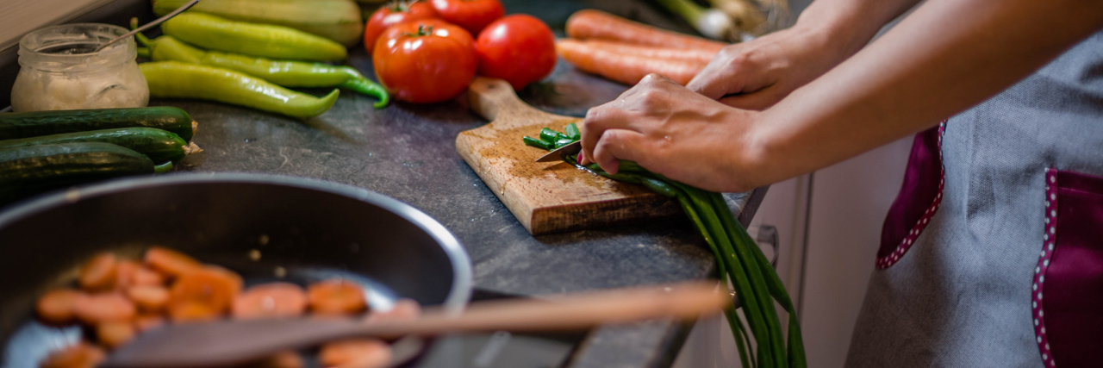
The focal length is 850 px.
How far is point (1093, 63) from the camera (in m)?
0.46
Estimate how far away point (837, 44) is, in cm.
57.3
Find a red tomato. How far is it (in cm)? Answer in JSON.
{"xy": [425, 60], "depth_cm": 63.8}
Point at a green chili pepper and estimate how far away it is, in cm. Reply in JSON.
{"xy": [267, 68], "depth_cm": 65.7}
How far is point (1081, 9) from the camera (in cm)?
36.8
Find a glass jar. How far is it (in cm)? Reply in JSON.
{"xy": [77, 70], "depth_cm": 53.1}
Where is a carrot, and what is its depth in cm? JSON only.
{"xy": [631, 32], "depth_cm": 80.4}
